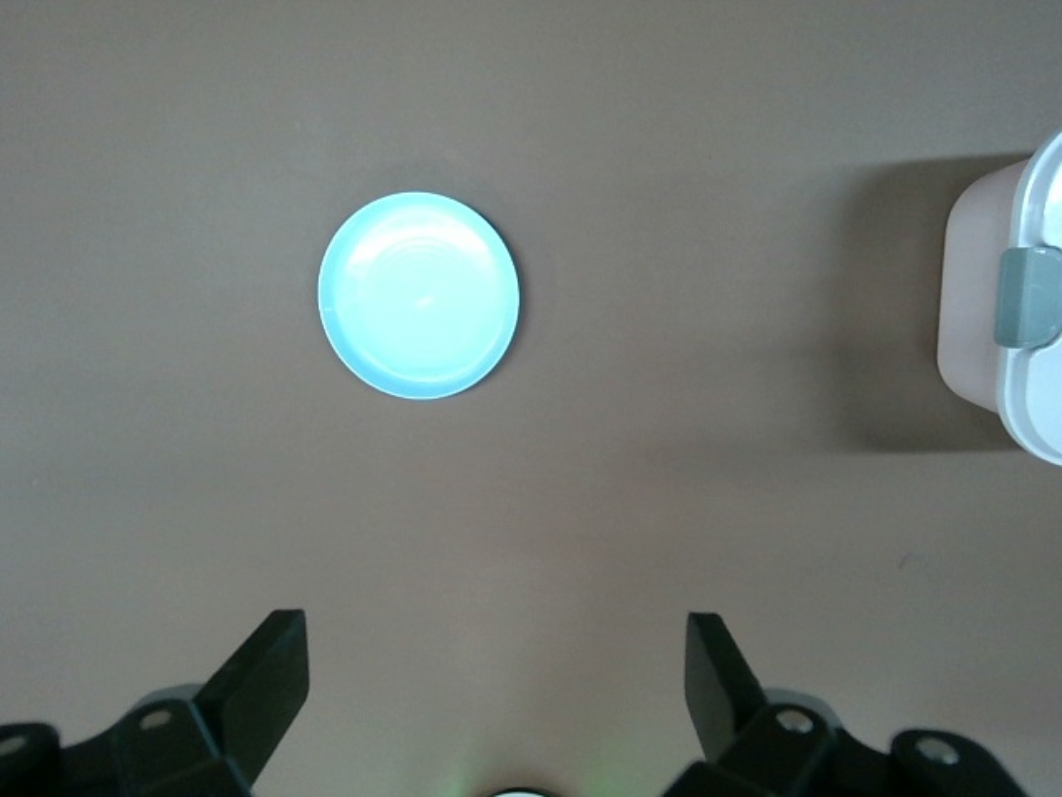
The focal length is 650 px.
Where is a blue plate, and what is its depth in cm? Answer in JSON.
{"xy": [418, 291], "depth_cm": 59.5}
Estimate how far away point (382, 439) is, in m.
0.630
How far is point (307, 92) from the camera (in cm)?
57.1
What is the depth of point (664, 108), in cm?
55.3
